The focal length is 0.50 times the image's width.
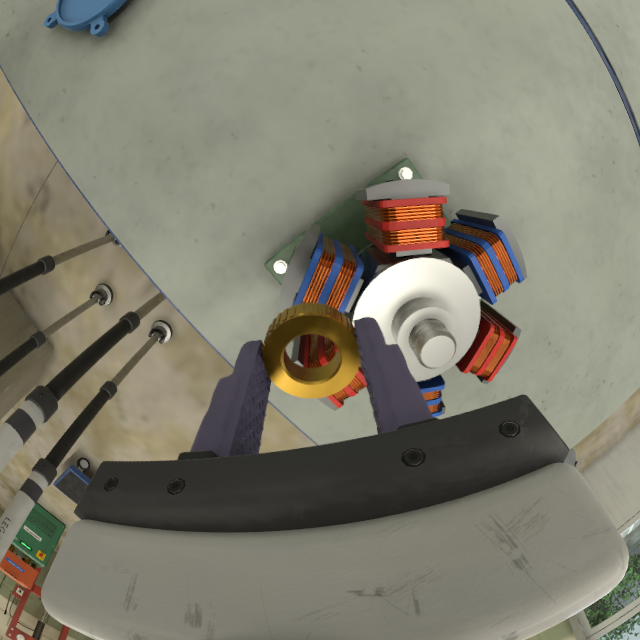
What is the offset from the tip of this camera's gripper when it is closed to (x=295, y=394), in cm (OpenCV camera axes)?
(-0.8, 2.3, -0.2)

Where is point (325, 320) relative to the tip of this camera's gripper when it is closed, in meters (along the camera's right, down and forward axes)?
(0.006, -0.013, -0.018)

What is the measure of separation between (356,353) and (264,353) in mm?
41

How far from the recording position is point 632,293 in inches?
12.62

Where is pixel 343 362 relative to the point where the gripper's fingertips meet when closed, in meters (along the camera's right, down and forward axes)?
(0.015, 0.006, -0.009)

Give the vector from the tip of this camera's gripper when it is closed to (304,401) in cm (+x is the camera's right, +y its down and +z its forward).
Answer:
(-1.5, 8.5, 22.1)

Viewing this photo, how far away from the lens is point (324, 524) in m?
0.047

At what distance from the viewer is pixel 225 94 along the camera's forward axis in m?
0.237

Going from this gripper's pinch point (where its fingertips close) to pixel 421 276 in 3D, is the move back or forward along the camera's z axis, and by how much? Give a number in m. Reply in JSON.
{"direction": "forward", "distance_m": 0.041}

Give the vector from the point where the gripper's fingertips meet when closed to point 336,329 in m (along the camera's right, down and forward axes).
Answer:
(0.011, -0.009, -0.016)

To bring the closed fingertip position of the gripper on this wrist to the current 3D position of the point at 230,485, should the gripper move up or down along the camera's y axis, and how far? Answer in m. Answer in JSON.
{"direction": "down", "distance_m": 0.021}

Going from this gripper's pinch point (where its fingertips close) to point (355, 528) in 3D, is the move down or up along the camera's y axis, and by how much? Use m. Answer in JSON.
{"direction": "down", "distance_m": 0.021}

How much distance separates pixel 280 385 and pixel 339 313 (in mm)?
44

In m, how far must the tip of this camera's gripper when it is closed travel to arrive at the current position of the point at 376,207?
0.101

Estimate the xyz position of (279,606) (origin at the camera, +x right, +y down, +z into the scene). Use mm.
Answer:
(-6, 41, 32)

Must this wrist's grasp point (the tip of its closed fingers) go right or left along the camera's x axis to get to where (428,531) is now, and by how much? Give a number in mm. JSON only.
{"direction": "right", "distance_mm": 21}

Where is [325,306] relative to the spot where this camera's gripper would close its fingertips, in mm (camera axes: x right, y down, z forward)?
(7, -19, -9)

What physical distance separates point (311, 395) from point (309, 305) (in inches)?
1.72

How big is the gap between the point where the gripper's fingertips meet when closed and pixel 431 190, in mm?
122

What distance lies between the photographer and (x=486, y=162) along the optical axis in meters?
0.264
